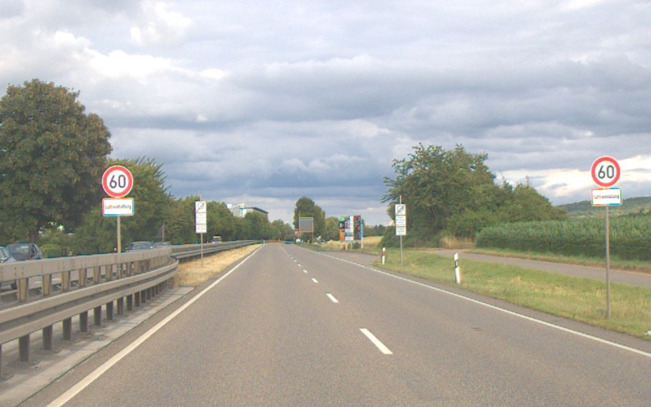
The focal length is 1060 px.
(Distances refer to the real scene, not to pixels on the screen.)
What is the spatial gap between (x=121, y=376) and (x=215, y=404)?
94.3 inches

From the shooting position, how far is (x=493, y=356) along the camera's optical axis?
46.1ft

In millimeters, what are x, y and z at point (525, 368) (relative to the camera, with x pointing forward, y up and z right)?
(12725, -1882, 2386)

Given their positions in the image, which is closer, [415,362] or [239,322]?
[415,362]

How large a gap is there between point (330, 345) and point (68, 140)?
222 feet

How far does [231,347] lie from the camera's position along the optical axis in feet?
48.5

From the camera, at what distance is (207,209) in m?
59.6

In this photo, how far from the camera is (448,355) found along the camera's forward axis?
46.4ft

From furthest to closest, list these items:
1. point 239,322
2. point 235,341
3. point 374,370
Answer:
point 239,322 > point 235,341 > point 374,370

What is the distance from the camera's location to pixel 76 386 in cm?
1071

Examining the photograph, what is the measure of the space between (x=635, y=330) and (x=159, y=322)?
818 cm

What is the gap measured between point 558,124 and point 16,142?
6443 centimetres

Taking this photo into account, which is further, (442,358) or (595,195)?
(595,195)

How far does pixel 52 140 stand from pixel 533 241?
1492 inches

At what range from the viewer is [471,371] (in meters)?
12.5

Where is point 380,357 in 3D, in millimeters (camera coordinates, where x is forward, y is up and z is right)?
(13652, -1894, 716)

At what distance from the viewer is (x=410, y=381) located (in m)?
11.6

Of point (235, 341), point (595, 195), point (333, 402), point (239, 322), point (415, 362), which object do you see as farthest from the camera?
point (595, 195)

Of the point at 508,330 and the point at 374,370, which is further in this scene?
the point at 508,330

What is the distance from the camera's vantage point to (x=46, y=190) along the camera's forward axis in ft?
257

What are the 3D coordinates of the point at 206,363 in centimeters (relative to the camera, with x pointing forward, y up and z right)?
(1290, -186, -144)

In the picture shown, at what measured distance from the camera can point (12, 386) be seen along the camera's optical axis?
10.9m

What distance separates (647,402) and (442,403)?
1.93 metres
